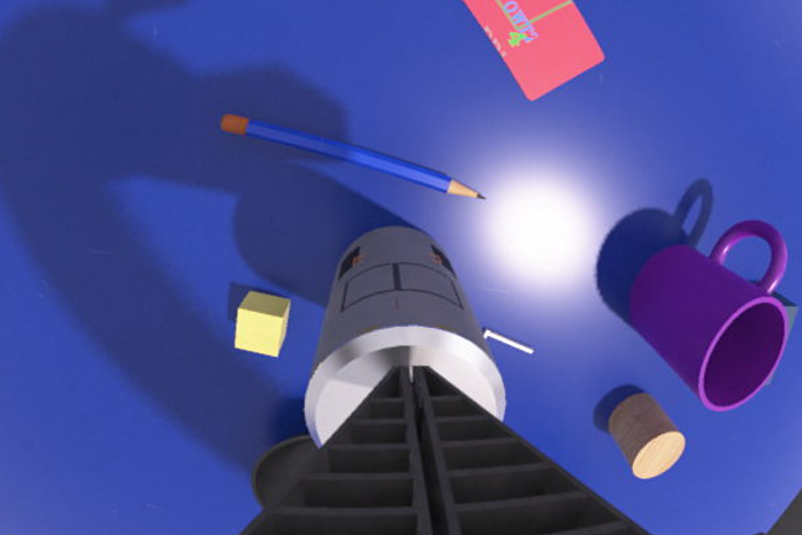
Is the mug inside 23 cm of the manipulator's finger tips? yes
For the TCP to reach the pencil, what translation is needed in the TCP frame (cm)? left 2.3 cm / up 5.6 cm / forward 12.2 cm
Guess how far the block at column 262, row 323 is from the lens. Report lengths in cm. 23.1 cm
what in-plane offset gets the end effector aligned with the can at column 395, row 327 in the wrist cam view
Report lengths in cm. left 0.4 cm / up 1.4 cm
lateral offset of the card from the gripper fingers (cm)? right 6.8 cm
Which one is the hand closer to, the hex key or the spot at pixel column 724, row 272? the hex key
how far ahead of the gripper tips is the can at column 395, row 327 along its axis
Report lengths in cm. 1.3 cm
